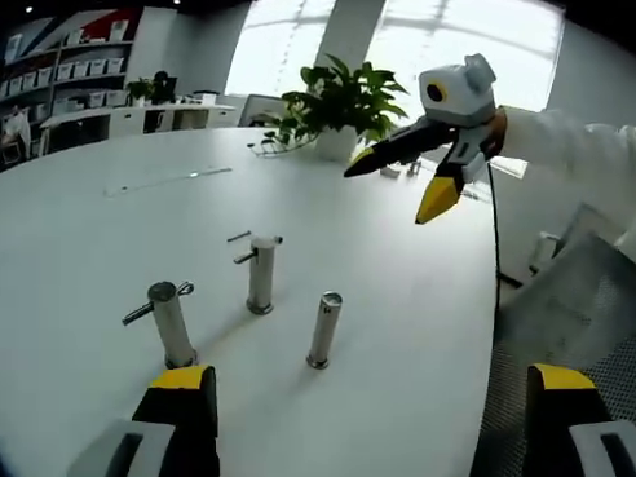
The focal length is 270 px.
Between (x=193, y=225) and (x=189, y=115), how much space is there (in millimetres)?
3507

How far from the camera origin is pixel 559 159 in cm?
22.2

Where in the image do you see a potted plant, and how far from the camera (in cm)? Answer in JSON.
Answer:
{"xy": [338, 96], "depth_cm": 78.8}

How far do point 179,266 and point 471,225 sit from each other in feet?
2.071

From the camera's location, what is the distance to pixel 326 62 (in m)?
2.554

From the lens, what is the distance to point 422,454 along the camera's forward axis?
0.129 meters

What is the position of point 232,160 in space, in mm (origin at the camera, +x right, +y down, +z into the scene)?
(-226, -197, 661)

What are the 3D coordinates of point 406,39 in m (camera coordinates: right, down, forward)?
(0.754, -1.970, 2.051)

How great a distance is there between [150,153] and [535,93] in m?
2.648

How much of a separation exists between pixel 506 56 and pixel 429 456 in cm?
274.9

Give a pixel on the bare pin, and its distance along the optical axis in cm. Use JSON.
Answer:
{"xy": [325, 330], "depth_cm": 17.5}

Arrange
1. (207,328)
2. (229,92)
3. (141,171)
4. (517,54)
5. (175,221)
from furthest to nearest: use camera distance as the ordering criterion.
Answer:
1. (229,92)
2. (517,54)
3. (141,171)
4. (175,221)
5. (207,328)

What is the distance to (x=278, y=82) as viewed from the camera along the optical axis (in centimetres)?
313.6

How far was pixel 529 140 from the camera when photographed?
0.233 m

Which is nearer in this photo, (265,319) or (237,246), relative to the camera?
(265,319)

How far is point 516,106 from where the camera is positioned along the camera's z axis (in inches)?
66.16

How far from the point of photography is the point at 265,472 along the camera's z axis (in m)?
0.111

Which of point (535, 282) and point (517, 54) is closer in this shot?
point (535, 282)

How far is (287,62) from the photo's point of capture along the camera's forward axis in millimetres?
2985
